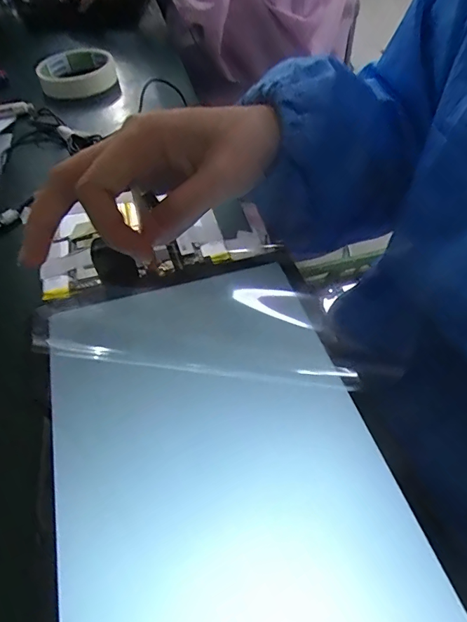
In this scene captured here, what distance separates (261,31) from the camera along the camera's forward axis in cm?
60.4

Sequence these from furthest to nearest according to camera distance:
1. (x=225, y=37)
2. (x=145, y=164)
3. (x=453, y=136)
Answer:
(x=225, y=37), (x=453, y=136), (x=145, y=164)

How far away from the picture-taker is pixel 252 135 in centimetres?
22.3

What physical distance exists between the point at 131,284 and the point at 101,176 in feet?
0.251

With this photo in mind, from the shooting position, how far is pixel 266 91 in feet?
0.815

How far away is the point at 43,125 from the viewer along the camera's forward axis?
448mm

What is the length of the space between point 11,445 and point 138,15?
2.370ft

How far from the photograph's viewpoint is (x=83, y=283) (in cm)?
29.8

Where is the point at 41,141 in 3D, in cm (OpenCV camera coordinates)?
(-19.4, -17.2, 44.9)

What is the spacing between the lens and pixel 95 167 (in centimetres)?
19.4

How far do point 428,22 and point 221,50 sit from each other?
0.366 meters

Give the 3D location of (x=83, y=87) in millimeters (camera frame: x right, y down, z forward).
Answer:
(-168, -251, 496)

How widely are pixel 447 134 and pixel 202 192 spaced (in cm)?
13.1

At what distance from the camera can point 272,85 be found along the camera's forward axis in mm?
249

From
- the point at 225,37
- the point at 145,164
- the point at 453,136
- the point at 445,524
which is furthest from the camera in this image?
the point at 225,37

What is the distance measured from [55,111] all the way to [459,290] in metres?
0.451

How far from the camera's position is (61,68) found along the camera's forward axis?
54.7cm

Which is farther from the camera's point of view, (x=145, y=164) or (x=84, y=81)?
(x=84, y=81)

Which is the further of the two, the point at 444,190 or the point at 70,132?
the point at 70,132

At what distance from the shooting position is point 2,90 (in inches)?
21.07

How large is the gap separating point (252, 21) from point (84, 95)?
261mm

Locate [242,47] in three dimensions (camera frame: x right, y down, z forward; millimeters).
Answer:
(13, -360, 603)

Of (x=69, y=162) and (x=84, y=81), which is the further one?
(x=84, y=81)
